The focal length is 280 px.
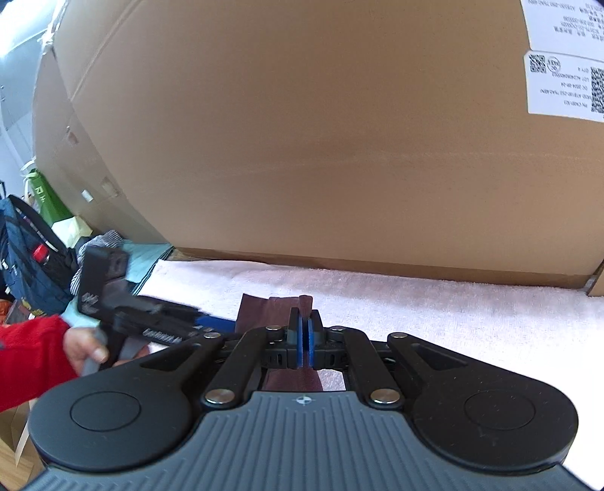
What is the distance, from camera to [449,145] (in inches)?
5.48

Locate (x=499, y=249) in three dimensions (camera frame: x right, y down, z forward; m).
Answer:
(0.153, -0.002, 0.183)

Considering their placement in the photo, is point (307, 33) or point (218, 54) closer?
point (307, 33)

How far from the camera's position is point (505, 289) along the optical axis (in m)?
0.211

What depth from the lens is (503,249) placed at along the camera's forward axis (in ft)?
0.593

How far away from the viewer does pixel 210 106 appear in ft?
0.622

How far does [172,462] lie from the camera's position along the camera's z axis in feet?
0.121

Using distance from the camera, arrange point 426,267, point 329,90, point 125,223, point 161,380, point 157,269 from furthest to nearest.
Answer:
point 125,223 → point 157,269 → point 426,267 → point 329,90 → point 161,380

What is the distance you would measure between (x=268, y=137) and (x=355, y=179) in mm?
71

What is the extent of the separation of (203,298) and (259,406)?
0.350m

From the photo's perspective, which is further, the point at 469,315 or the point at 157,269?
the point at 157,269

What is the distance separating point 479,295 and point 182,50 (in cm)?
32.0

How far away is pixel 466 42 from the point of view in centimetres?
8.7

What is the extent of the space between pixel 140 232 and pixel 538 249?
2.373ft

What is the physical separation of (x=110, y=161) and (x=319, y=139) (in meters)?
0.349

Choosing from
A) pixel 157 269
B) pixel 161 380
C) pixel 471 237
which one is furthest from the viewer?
pixel 157 269

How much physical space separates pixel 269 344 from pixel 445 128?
0.141m

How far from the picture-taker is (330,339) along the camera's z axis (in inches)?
4.03

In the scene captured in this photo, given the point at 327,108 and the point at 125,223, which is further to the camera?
the point at 125,223

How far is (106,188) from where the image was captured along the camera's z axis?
510 millimetres

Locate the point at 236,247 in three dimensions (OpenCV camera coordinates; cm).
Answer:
(-9.0, -0.7, 36.4)

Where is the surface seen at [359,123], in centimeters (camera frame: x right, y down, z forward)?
(3.3, -7.8, 15.6)

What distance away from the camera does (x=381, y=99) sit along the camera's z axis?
136 millimetres
